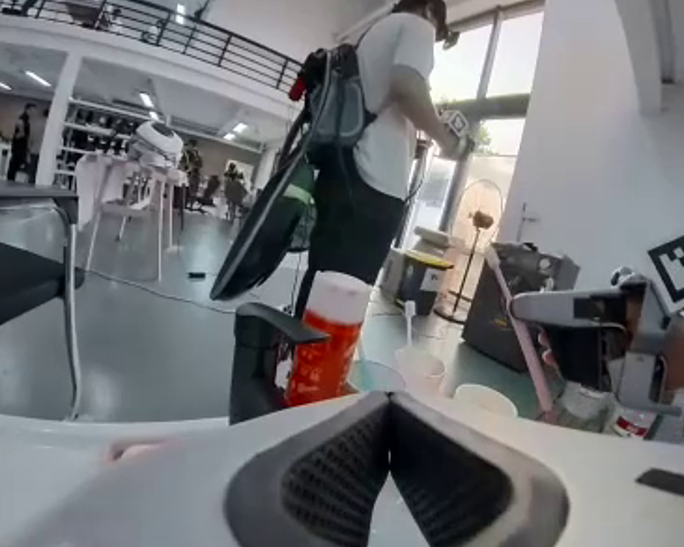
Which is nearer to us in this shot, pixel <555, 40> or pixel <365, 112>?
pixel <365, 112>
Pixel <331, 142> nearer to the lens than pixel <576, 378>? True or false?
false
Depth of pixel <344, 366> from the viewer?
27.9 cm
